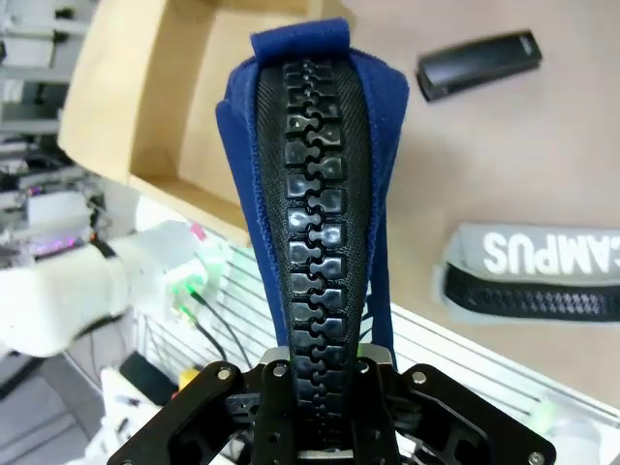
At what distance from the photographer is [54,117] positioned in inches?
64.35

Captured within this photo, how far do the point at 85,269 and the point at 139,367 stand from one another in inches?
17.50

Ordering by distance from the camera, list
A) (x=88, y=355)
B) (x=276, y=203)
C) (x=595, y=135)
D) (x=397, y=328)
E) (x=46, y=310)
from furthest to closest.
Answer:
(x=88, y=355) → (x=397, y=328) → (x=46, y=310) → (x=595, y=135) → (x=276, y=203)

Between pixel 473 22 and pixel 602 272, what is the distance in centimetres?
26.9

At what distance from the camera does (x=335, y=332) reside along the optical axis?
0.083m

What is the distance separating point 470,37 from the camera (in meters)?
0.267

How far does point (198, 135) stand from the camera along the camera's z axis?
0.408 meters

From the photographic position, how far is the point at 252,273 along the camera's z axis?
599 millimetres

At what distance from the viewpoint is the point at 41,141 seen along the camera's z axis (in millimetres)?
1703

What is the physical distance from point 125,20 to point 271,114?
40.2 cm

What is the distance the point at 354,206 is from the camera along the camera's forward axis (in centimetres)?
7.7

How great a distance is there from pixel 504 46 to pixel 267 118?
0.260 meters

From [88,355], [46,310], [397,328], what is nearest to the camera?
[46,310]

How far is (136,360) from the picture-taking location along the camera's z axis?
77.7 cm

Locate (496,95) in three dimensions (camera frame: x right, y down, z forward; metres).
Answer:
(0.170, -0.132, 0.272)

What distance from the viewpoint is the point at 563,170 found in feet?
0.852

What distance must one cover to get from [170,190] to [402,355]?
1.332 feet

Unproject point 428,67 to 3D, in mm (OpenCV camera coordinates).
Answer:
(93, -135, 243)

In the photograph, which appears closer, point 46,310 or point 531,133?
point 531,133

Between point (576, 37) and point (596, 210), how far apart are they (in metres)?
0.167

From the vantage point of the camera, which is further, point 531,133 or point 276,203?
point 531,133

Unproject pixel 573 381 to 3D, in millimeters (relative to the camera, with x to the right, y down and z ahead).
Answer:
(286, 154, 285)

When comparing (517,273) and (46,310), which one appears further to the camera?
(46,310)
